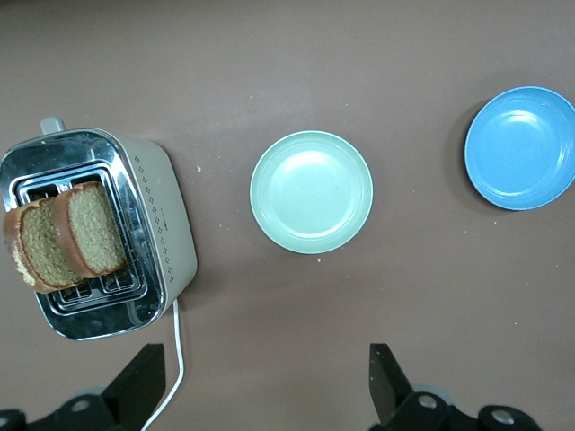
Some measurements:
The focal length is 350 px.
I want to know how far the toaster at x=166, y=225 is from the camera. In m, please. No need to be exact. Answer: Roughly 0.47 m.
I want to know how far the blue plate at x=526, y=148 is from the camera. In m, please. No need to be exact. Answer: Roughly 0.57 m.
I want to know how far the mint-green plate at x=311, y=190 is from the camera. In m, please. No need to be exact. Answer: Roughly 0.58 m.
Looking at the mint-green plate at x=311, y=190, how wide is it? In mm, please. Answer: Approximately 200 mm.
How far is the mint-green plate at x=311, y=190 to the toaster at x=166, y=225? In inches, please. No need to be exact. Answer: Approximately 9 in.
